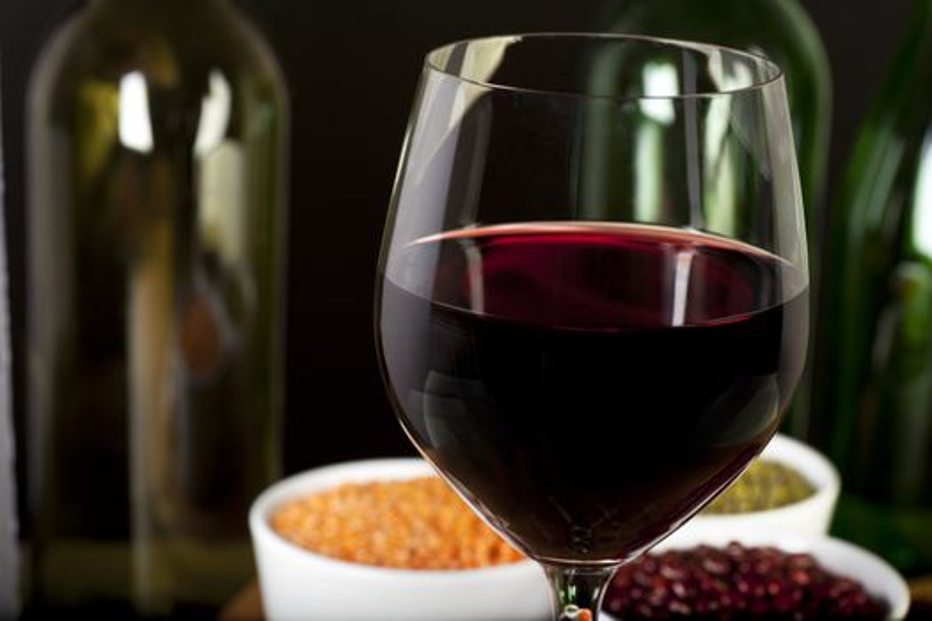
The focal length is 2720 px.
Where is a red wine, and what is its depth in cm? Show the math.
Location: (588, 373)
Edges: (386, 369), (797, 377)
Span in pixels = √((797 − 386)² + (377 − 369)²) = 411 px
True span ≈ 8.2 cm
Depth = focal length × true span ÷ span in pixels = 2720 × 8.2 ÷ 411 = 54.3 cm
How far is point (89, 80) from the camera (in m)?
0.785
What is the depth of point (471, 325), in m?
0.535
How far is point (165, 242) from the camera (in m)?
0.798
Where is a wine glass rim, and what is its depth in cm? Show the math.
Location: (634, 38)
Edges: (425, 59), (783, 73)
Span in pixels = √((783 − 425)² + (73 − 59)²) = 358 px
True span ≈ 7.3 cm
Depth = focal length × true span ÷ span in pixels = 2720 × 7.3 ÷ 358 = 55.5 cm
